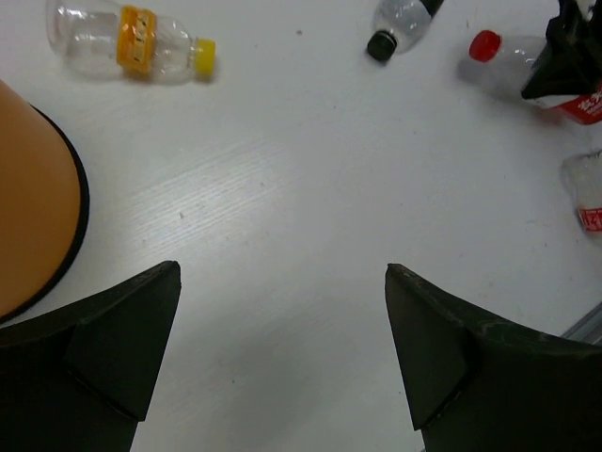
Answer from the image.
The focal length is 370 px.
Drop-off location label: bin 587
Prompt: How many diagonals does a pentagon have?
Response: Five diagonals

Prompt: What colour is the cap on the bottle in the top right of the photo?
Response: The cap is red.

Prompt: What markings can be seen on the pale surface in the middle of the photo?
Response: The surface has faint, thin parallel lines running diagonally across it.

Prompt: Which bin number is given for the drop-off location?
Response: The drop-off location is bin 587.

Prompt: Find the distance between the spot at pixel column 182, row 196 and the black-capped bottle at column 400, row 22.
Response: about 12.3 inches

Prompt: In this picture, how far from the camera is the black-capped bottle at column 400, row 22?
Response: about 16.4 inches

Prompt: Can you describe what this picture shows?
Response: Several clear plastic bottles lie on a pale surface, with a rounded orange-tan object at the left and two dark gripper fingers at the bottom.

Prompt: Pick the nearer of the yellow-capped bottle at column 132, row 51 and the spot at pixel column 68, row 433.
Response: the spot at pixel column 68, row 433

